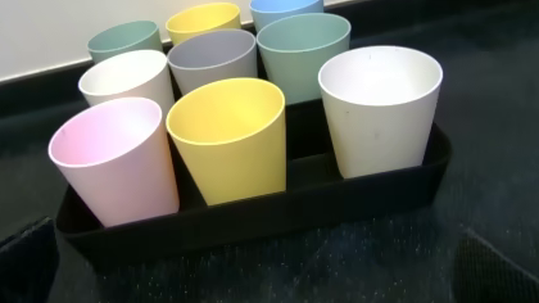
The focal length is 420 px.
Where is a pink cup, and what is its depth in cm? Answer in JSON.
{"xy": [116, 159], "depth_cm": 24.6}
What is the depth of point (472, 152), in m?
0.32
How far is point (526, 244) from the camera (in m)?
0.24
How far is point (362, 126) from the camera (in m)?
0.26
